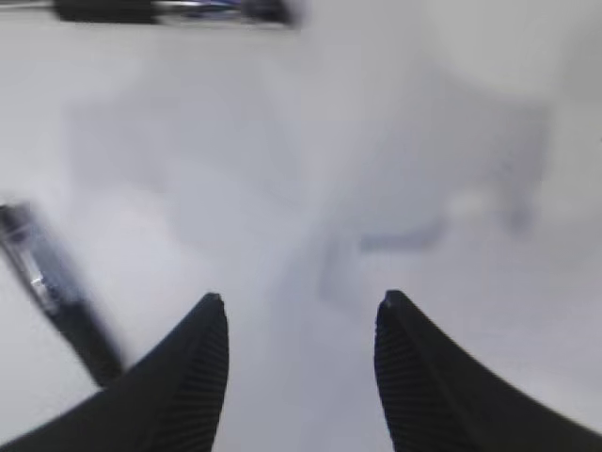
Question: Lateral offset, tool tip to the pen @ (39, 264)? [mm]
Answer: 84 to the left

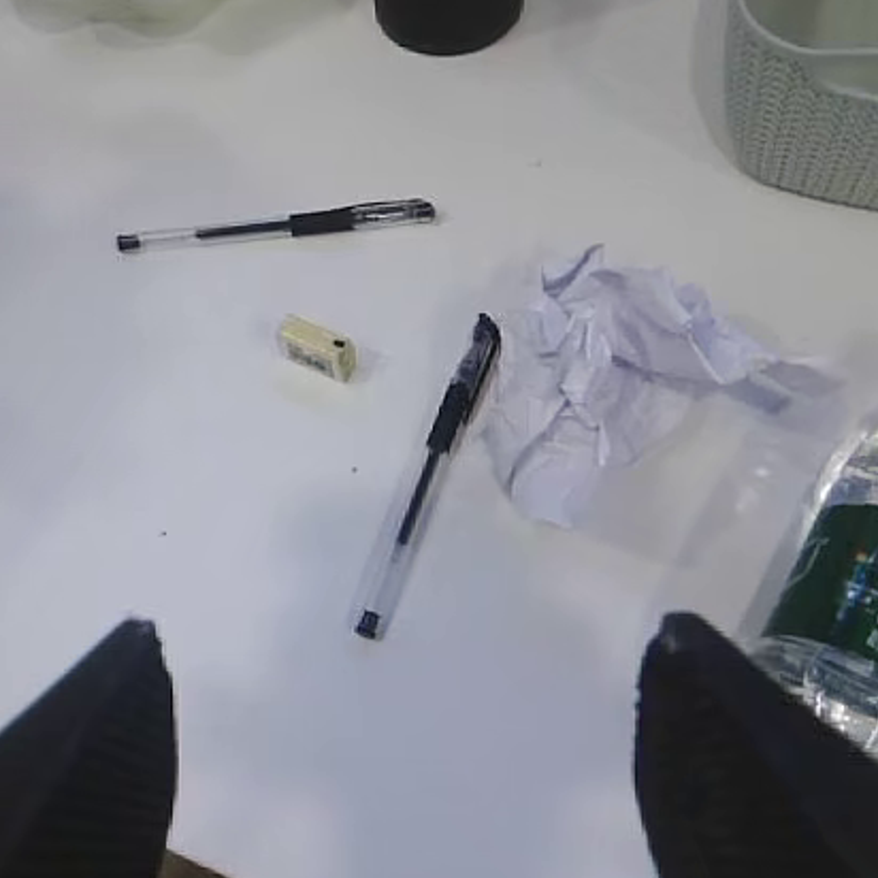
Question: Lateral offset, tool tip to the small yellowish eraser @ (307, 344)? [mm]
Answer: 33 to the left

